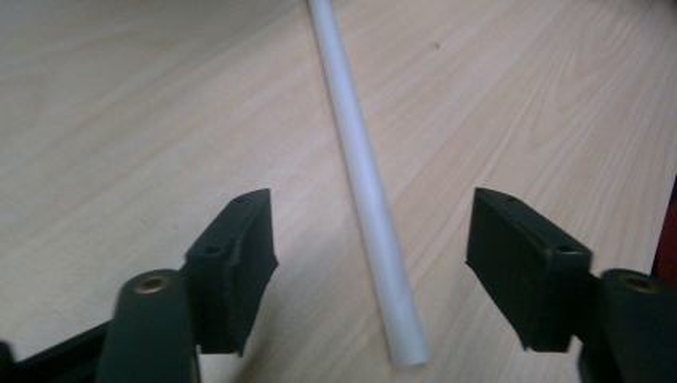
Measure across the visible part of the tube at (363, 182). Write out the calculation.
Physical size ≈ 1.3 cm
Endpoints: (351, 186), (380, 178)
Apparent size = √((380 − 351)² + (186 − 178)²) = 30 px
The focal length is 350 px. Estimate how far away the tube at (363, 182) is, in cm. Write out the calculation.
Distance = focal length × physical size ÷ apparent size = 350 × 1.3 ÷ 30 = 15.2 cm
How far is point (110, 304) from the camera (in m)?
0.11
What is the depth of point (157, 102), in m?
0.15
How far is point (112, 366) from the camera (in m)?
0.05
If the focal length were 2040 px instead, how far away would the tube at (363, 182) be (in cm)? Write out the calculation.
Distance = focal length × physical size ÷ apparent size = 2040 × 1.3 ÷ 30 = 88.4 cm
